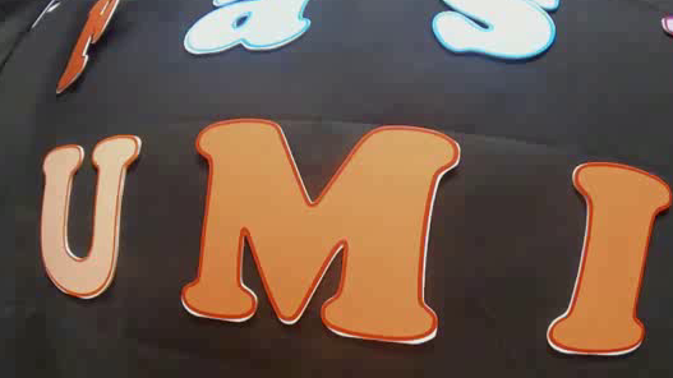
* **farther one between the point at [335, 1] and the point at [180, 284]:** The point at [335, 1].
